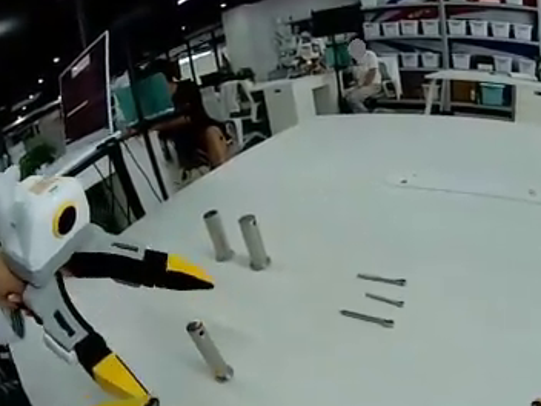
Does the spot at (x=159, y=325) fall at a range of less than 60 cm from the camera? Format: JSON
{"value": true}

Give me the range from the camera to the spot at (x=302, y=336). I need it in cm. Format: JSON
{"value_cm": 27.2}

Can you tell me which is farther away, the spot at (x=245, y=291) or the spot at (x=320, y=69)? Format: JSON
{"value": "spot at (x=320, y=69)"}

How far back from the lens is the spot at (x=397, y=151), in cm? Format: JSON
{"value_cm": 67.4}

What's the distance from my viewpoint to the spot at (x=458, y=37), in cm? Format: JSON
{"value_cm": 385.6}

